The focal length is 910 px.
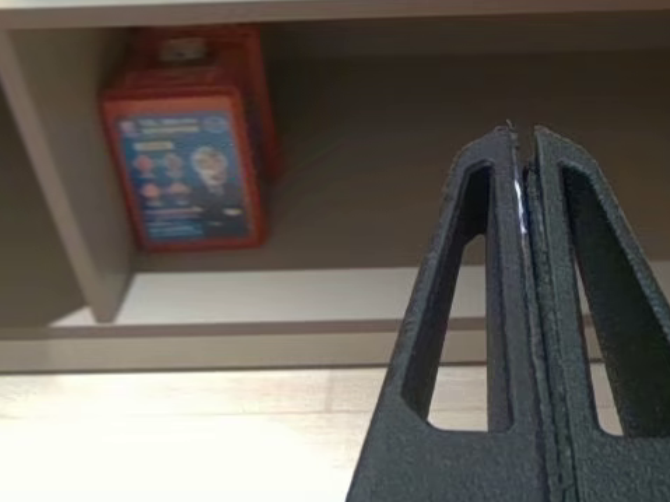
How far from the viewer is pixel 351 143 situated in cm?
110.5

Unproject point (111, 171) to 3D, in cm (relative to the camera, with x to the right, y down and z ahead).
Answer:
(-21.6, -8.1, 92.6)

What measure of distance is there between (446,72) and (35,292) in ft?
1.901

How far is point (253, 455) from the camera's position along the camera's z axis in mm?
892

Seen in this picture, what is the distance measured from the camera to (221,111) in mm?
884

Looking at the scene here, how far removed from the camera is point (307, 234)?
1.001m

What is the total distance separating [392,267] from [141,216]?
0.868ft

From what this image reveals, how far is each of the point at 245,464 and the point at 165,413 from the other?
108mm

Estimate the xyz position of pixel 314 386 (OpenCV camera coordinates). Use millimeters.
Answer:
(-17, 136, 944)

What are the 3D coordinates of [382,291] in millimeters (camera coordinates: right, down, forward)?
(53, 39, 932)

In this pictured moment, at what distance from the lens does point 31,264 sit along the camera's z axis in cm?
101.8

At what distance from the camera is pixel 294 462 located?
0.881m

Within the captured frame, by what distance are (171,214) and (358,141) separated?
0.859 feet

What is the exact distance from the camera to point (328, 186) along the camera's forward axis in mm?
1055

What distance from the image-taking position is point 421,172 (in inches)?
41.50

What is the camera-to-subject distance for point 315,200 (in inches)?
40.98

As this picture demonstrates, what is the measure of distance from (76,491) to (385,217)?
41.2 cm
